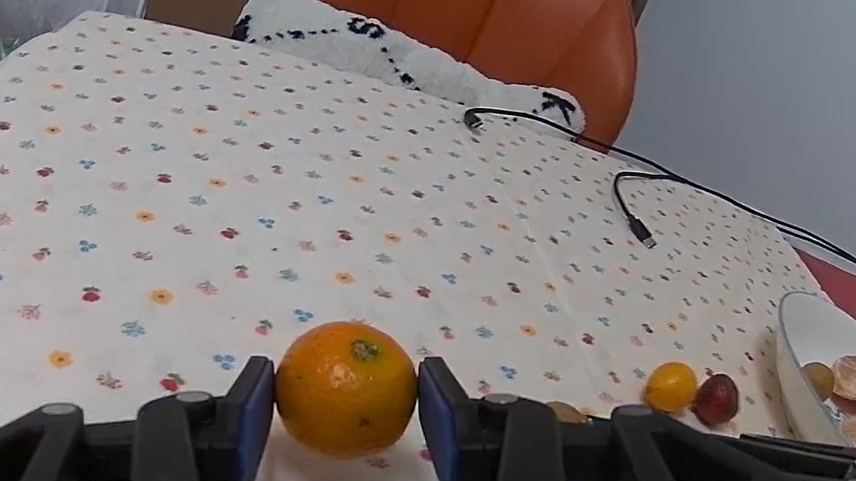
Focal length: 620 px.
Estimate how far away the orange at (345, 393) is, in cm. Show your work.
Actual size ≈ 3.3 cm
Edges: (345, 322), (345, 458)
Size in the image = 458 - 322 = 136 px
Distance = focal length * actual size / size in the image = 620 * 3.3 / 136 = 15.0 cm
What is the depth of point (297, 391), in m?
0.141
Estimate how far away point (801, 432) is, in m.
0.255
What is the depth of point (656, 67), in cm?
155.5
